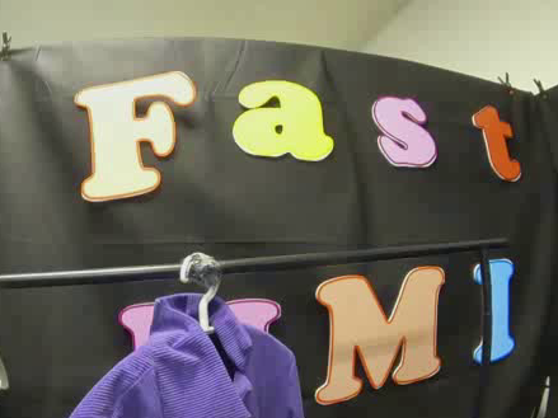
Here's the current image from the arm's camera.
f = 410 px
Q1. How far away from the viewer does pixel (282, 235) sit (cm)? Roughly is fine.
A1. 80cm.

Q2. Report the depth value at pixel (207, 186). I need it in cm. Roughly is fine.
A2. 80cm.

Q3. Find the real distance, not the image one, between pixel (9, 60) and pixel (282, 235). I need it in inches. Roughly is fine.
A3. 33in.

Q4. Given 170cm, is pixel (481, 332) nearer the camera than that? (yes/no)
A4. Yes.

